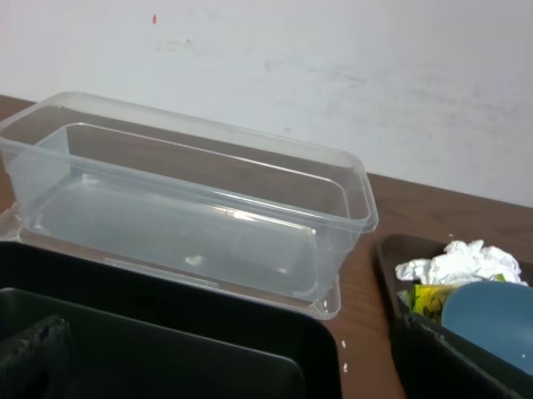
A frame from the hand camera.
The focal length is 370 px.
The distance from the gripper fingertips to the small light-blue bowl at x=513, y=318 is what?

Around 34.4 cm to the small light-blue bowl.

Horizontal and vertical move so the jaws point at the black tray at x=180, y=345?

3.7 cm to the left and 14.5 cm down.

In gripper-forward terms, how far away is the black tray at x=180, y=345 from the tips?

It's 13.1 cm.

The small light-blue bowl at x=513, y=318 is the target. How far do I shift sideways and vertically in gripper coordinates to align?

You'd move 25.1 cm to the right and 16.0 cm down.

